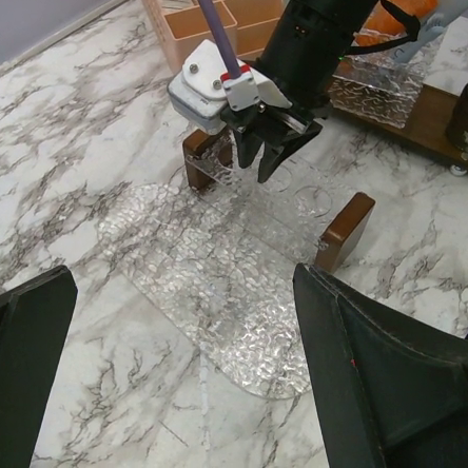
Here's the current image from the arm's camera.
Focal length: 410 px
What is the fingertip distance to the marble at <7, 181>?
(A) 33 inches
(B) 18 inches
B
